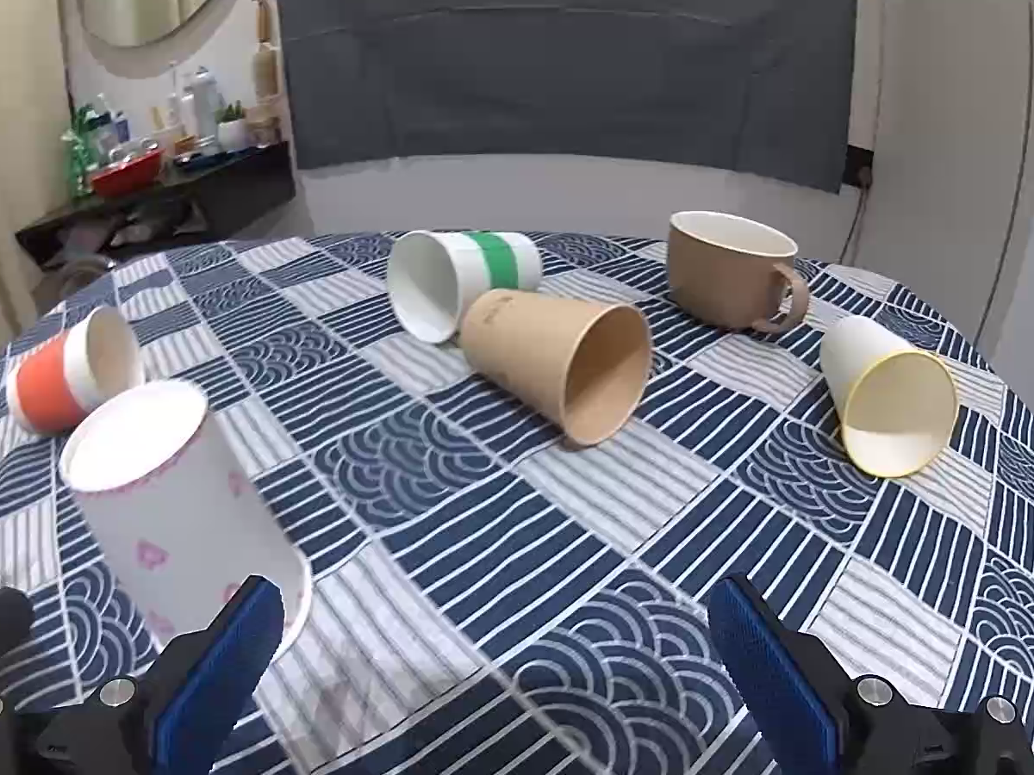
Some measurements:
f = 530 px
Q1. What is the real-world size of the brown paper cup at (593, 377) at its longest? Tell me briefly.
A1. I make the brown paper cup at (593, 377) about 0.097 m.

Q2. camera to the brown paper cup at (593, 377) distance pls
Tell me briefly.
A2. It's roughly 0.288 m from the lens.

Q3. Ignore everything else; how wide is the brown paper cup at (593, 377)? Tell me briefly.
A3. About 0.057 m, judging by the image.

